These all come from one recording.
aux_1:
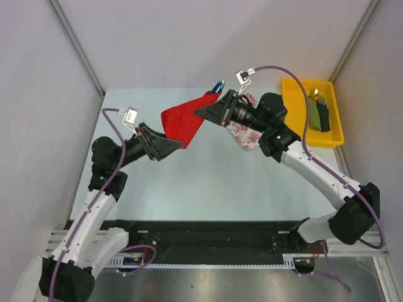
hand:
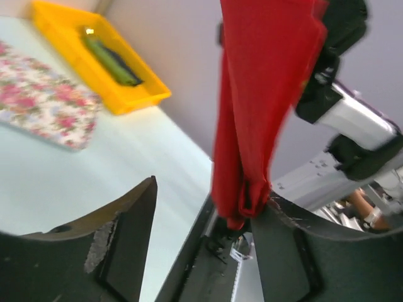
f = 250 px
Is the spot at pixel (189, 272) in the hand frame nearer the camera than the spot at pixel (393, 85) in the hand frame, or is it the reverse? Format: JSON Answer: {"answer": "spot at pixel (189, 272) in the hand frame"}
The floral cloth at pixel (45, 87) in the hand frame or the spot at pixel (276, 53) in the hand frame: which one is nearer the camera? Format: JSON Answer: {"answer": "spot at pixel (276, 53) in the hand frame"}
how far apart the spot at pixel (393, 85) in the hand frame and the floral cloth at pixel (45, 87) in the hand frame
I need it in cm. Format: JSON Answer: {"answer_cm": 91.8}
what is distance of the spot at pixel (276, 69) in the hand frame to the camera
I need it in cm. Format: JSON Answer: {"answer_cm": 7.7}
